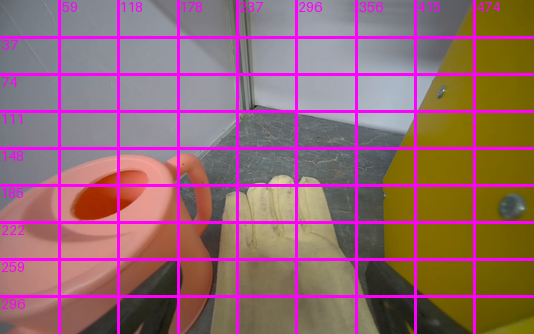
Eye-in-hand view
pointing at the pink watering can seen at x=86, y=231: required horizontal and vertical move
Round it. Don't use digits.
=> left: ten centimetres and up: one centimetre
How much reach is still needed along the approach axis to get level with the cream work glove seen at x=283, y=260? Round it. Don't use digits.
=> seven centimetres
